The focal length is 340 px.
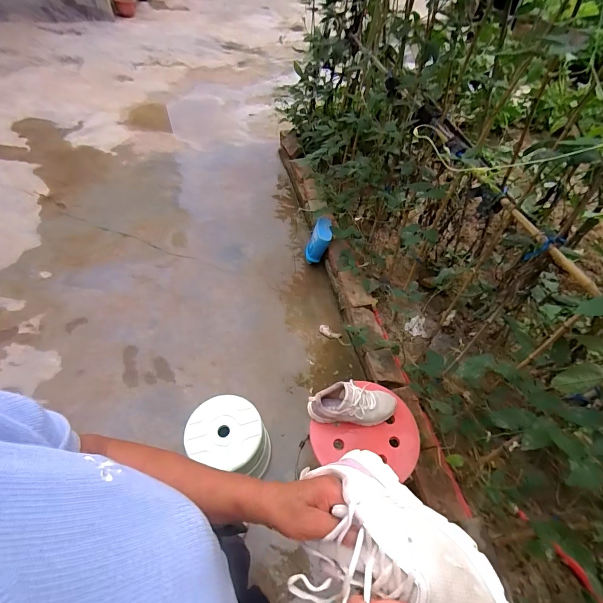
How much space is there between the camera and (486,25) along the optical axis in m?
1.049

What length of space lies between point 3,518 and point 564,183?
131.0cm

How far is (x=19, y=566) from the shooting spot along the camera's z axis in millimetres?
187

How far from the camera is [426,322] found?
5.339 feet

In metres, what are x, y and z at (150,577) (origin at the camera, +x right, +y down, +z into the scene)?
(-0.106, 0.194, 0.240)

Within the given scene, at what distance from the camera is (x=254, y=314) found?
1.685 m

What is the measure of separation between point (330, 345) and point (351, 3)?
169.6 centimetres

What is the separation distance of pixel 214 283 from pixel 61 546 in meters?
1.620

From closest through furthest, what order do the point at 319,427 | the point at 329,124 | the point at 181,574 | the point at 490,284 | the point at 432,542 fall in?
the point at 181,574 → the point at 432,542 → the point at 319,427 → the point at 490,284 → the point at 329,124

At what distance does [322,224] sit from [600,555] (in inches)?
66.04

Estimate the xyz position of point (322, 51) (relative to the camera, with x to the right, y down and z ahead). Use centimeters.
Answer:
(11.1, -134.1, 183.7)

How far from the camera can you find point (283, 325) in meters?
1.653

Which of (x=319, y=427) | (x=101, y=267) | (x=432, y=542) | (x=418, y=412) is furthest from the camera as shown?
(x=101, y=267)

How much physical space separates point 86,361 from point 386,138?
159.9cm

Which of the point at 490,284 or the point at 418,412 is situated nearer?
the point at 418,412

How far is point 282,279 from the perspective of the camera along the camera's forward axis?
1831 millimetres

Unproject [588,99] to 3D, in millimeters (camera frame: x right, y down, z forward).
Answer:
(650, -457, 773)

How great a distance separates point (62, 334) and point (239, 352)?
2.679 feet

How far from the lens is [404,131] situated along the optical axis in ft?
4.417

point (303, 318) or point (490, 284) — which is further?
point (303, 318)

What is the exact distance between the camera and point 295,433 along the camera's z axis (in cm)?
136.1

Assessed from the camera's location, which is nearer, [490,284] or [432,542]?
[432,542]

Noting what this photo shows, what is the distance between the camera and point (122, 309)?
5.472ft
